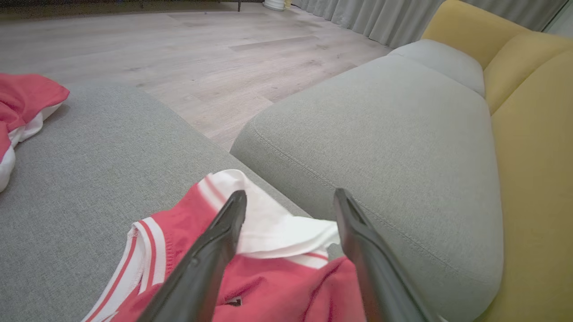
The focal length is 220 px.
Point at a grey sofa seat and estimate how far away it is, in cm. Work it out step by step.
Position in the image: (381, 134)
Endpoints: (308, 89), (502, 237)
Apparent size = √((502 - 308)² + (237 - 89)²) = 244 px
Actual size ≈ 51.5 cm
Depth = focal length · actual size / apparent size = 220 · 51.5 / 244 = 46.4 cm
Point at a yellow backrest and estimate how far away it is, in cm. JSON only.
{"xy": [532, 119], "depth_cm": 63.3}
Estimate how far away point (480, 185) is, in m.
0.458
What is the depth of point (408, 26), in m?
2.679
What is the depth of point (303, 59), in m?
1.767
